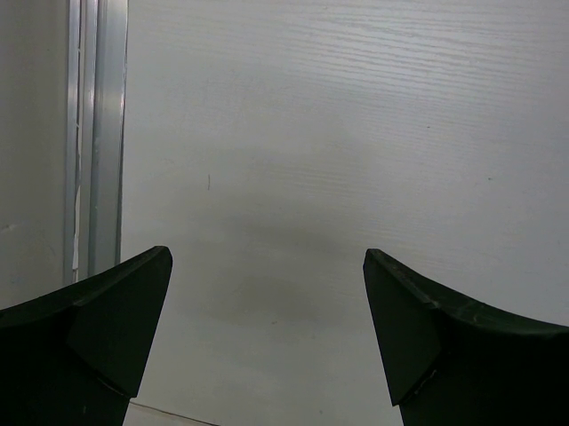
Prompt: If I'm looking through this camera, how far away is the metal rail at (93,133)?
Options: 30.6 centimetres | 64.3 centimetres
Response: 30.6 centimetres

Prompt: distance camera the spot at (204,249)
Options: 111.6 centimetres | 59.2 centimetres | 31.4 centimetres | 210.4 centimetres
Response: 31.4 centimetres

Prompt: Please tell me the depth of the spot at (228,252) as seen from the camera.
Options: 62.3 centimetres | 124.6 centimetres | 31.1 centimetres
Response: 31.1 centimetres

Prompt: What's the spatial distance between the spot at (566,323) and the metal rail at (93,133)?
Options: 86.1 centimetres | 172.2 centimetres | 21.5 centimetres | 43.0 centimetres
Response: 43.0 centimetres

